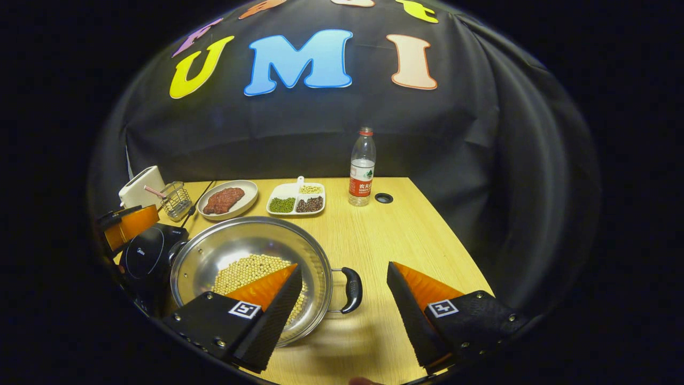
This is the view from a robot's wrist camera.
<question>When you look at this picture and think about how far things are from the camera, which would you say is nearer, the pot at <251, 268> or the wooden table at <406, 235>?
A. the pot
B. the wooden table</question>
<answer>A.</answer>
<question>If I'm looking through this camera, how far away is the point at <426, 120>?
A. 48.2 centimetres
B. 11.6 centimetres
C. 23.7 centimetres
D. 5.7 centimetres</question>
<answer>A.</answer>
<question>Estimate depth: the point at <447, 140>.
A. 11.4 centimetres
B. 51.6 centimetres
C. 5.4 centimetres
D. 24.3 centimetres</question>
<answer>B.</answer>
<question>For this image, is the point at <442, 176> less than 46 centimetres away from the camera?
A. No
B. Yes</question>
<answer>A.</answer>
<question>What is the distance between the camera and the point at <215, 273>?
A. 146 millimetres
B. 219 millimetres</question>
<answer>B.</answer>
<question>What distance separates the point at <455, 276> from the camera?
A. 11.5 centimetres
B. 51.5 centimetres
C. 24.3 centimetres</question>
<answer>C.</answer>
